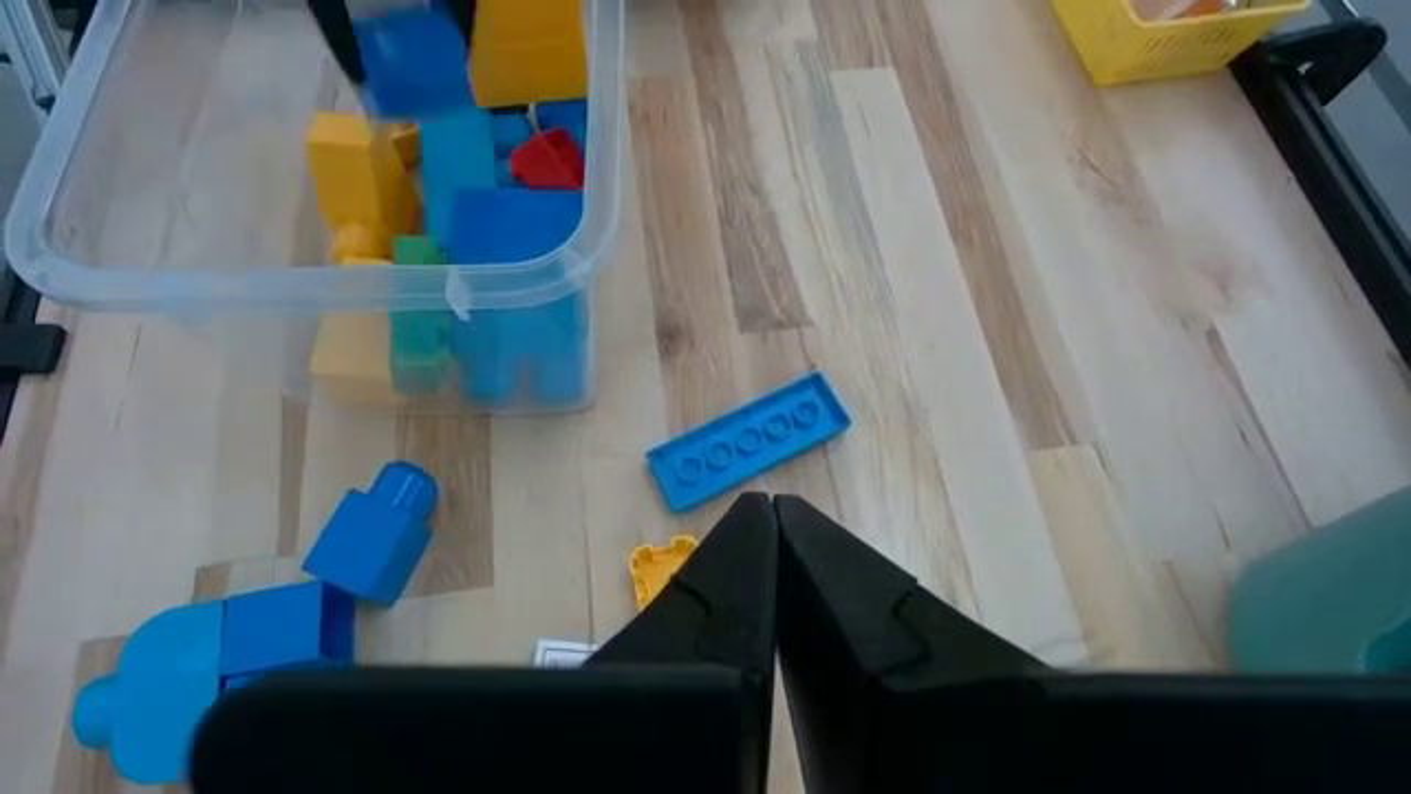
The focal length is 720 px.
If something were placed exactly halfway between the yellow block near x=364, y=186 and the small blue plastic building block near x=790, y=420, would it appear to the right of the yellow block near x=364, y=186? -> Yes
After rotating the picture half a turn, is the yellow block near x=364, y=186 on the left or right of the small blue plastic building block near x=790, y=420? -> Right
